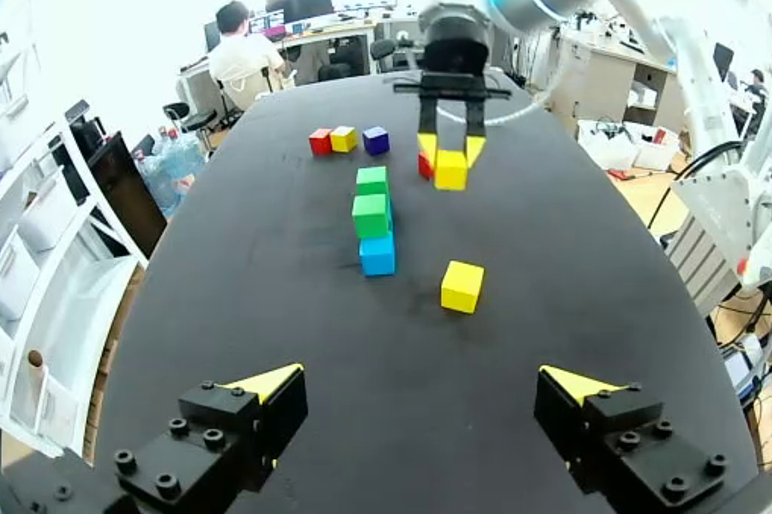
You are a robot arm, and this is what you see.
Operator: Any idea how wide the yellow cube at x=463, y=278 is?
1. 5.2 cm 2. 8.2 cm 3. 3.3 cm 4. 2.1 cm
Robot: 3.
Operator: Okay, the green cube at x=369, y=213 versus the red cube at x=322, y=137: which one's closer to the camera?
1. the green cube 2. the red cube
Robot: 1.
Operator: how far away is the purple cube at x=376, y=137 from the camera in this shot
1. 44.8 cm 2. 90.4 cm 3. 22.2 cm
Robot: 1.
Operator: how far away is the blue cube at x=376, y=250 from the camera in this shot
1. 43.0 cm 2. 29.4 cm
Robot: 2.
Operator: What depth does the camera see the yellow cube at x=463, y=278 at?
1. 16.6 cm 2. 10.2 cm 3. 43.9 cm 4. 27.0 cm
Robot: 4.
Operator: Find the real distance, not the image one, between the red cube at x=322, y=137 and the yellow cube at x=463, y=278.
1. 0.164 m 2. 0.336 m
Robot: 2.
